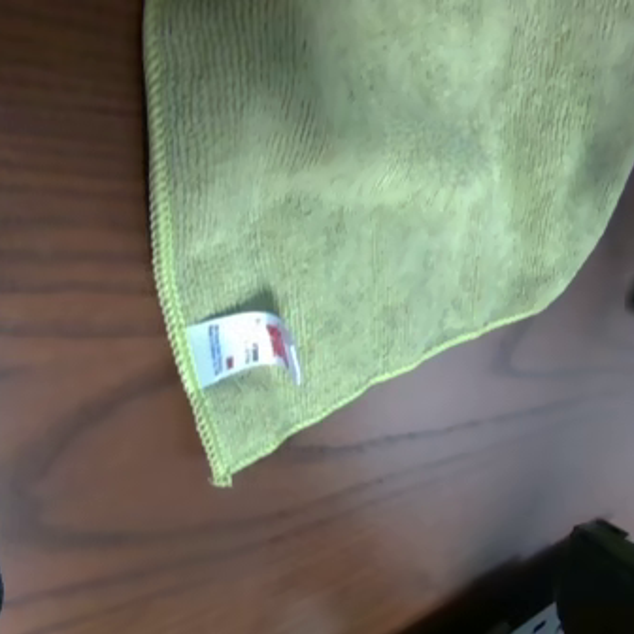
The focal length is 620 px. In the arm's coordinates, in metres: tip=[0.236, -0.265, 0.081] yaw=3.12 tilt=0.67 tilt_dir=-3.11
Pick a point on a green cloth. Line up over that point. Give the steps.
Green cloth: at (414, 172)
Going straight down, the gripper lands at: (47, 353)
Error right in the picture ≈ 0.135 m
Error up in the picture ≈ 0.035 m
Picture right, in the arm's axes = (cos(yaw), sin(yaw)) = (cos(3.12), sin(3.12)) = (-1.000, 0.022)
Picture up, in the arm's axes = (-sin(yaw), cos(yaw)) = (-0.022, -1.000)
Move = error right · picture right + error up · picture up = 0.135 · (-1.000, 0.022) + 0.035 · (-0.022, -1.000) = (-0.136, -0.032) m
Goal = tip + move = (0.236, -0.265) + (-0.136, -0.032) = (0.100, -0.297) m
Length of the move = √((-0.136)² + (-0.032)²) = 0.140 m
Lined up to begin with (within 0.02 m)? 0.140 ≥ 0.02, so no
